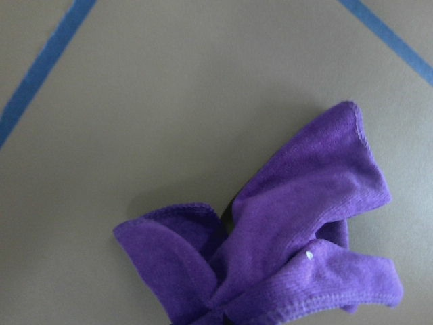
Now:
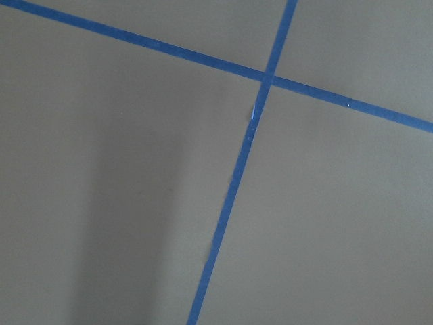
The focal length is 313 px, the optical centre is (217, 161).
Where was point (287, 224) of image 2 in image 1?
[151, 122]
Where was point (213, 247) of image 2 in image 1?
[3, 123]
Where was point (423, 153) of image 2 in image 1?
[375, 80]
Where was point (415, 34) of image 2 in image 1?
out of view
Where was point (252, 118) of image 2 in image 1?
out of view
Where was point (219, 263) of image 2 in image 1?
[7, 156]
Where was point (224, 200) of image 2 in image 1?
[49, 42]
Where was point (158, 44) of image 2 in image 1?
out of view
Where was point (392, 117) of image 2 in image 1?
[350, 10]
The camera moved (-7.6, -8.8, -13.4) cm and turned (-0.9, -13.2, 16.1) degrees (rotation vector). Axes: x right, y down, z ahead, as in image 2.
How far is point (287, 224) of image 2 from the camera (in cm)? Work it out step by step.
In image 1: (151, 122)
Lens distortion: small
Corrected for the turn = (151, 122) rotated by (0.9, 13.2, -16.1) degrees = (214, 128)
Parallax in y = 128 − 224 = -96 px
Pixels from centre = 128 − 161 = -33 px
Depth = (focal length × move down − pixels from centre × move ahead) / parallax = (313 × (-8.8) − (-33) × (-13.4)) / (-96) = (-2754.4 − 442.2) / (-96) = -3196.6 / (-96) = 33.3 cm
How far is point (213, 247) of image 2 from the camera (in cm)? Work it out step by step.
In image 1: (3, 123)
Lens distortion: small
Corrected for the turn = (3, 123) rotated by (0.9, 13.2, -16.1) degrees = (93, 167)
Parallax in x = 93 − 213 = -120 px
Pixels from centre = 93 − 217 = -124 px
Depth = (focal length × move right − pixels from centre × move ahead) / parallax = (313 × (-7.6) − (-124) × (-13.4)) / (-120) = (-2378.8 − 1661.6) / (-120) = -4040.4 / (-120) = 33.7 cm
